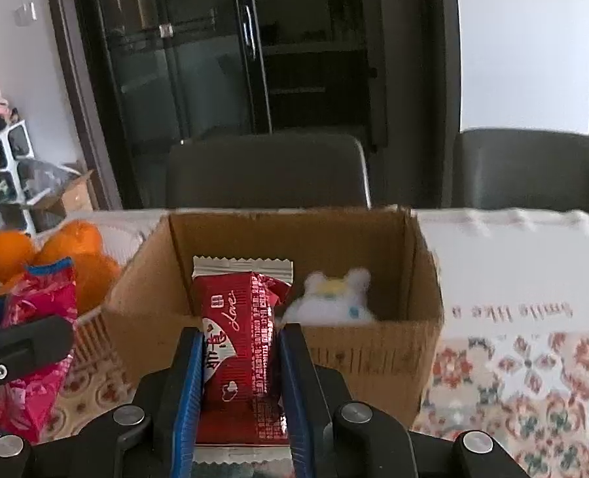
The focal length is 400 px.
The spot at pixel (226, 31) is how far from the camera, in mm?
=> 1374 mm
Give me the range from the camera to the spot at pixel (200, 112). Give it in mm.
=> 1568 mm
How far is it from the spot at pixel (226, 31) over to the spot at pixel (327, 121), in mm?
=> 595 mm
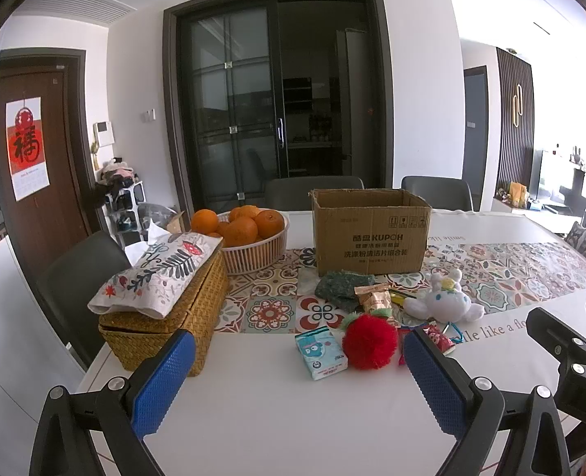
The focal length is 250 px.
The spot at pixel (410, 341) is how far from the camera, in mm?
=> 95 mm
Give me the range from the camera to the spot at pixel (218, 297). Give it in mm.
=> 427 mm
How far is it from the spot at pixel (454, 171) over to the spot at pixel (257, 75), in mm?
=> 1576 mm
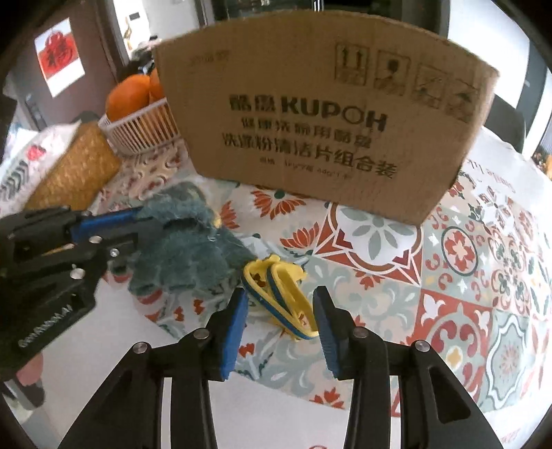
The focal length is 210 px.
The spot at pixel (133, 170) is how far from the camera, in mm?
=> 251 mm
Give me the range from the camera to the spot at pixel (137, 192). Give it in mm.
=> 222 mm
How far is it from the spot at pixel (127, 203) over to the spot at pixel (305, 170), in mm?
=> 217 mm
